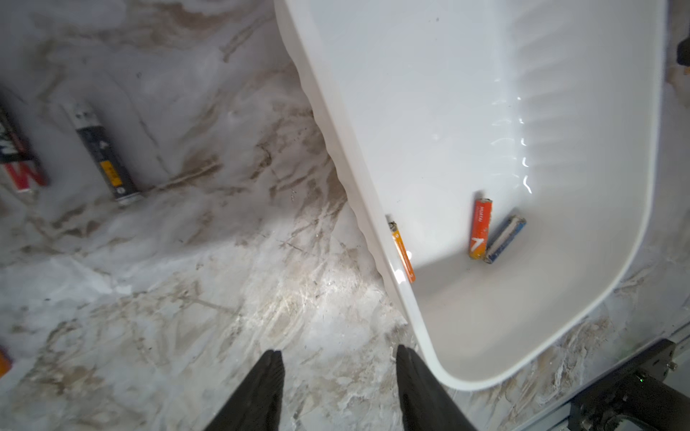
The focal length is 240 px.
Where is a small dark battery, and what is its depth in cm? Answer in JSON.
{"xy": [90, 129], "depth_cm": 10.3}
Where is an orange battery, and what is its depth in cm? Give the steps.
Location: (482, 204)
Opposite edges: (476, 259), (484, 199)
Size in pixels = √((484 - 476)² + (259 - 199)²) = 61 px
True size ≈ 4.5 cm
Distance = focal length × true size / size in pixels = 240 × 4.5 / 61 = 17.7 cm
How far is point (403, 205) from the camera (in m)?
0.164
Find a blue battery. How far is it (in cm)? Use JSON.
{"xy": [514, 225], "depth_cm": 18.6}
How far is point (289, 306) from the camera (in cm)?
15.9
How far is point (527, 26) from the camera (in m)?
0.142
